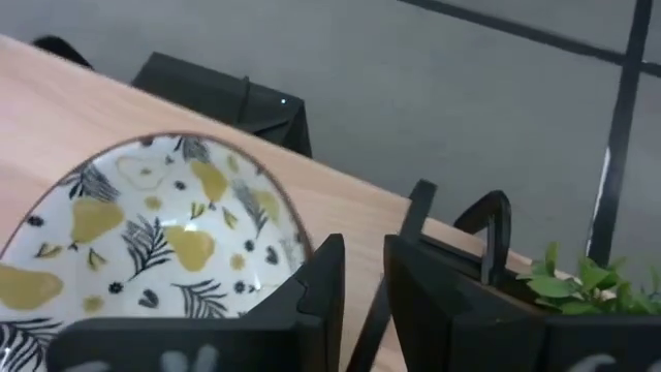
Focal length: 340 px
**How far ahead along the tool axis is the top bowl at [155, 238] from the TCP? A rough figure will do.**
9 cm.

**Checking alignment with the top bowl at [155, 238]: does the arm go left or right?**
Left.

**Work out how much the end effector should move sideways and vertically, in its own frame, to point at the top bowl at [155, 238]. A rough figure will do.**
12 cm left, 5 cm down.

